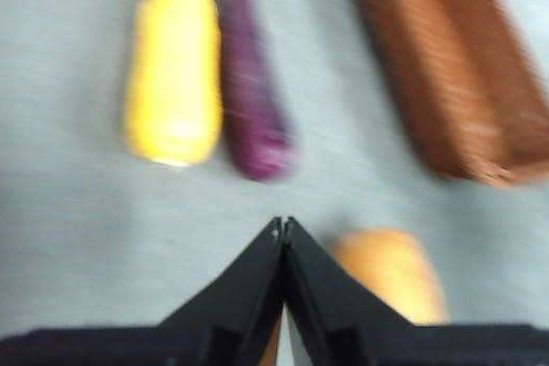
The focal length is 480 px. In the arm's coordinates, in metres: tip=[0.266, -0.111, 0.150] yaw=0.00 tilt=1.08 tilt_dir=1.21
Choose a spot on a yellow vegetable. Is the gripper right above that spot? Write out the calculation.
Yellow vegetable: at (172, 72)
Where the gripper would land: (125, 333)
Gap right in the image ≈ -0.013 m (as if seen from straight overhead; perspective puts the point's pixel right of the landing spot)
Gap up in the image ≈ 0.124 m
Image right, in the arm's axes = (cos(yaw), sin(yaw)) = (cos(0.00), sin(0.00)) = (1.000, 0.000)
Image up, in the arm's axes = (-sin(yaw), cos(yaw)) = (0.000, 1.000)
Move = gap right × image right + gap up × image up = -0.013 × (1.000, 0.000) + 0.124 × (0.000, 1.000) = (-0.013, 0.124) m
Goal = tip + move = (0.266, -0.111) + (-0.013, 0.124) = (0.253, 0.013) m
Distance to move = √((-0.013)² + 0.124²) = 0.125 m
Lined up (within 0.02 m)? 0.125 ≥ 0.02, so no
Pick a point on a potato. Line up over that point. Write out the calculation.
Potato: at (391, 273)
Where the gripper would land: (125, 333)
Gap right in the image ≈ 0.127 m
Gap up in the image ≈ 0.038 m
Image right, in the arm's axes = (cos(yaw), sin(yaw)) = (cos(0.00), sin(0.00)) = (1.000, 0.000)
Image up, in the arm's axes = (-sin(yaw), cos(yaw)) = (0.000, 1.000)
Move = gap right × image right + gap up × image up = 0.127 × (1.000, 0.000) + 0.038 × (0.000, 1.000) = (0.127, 0.038) m
Goal = tip + move = (0.266, -0.111) + (0.127, 0.038) = (0.393, -0.073) m
Distance to move = √(0.127² + 0.038²) = 0.133 m
Lined up already (within 0.02 m)? 0.133 ≥ 0.02, so no
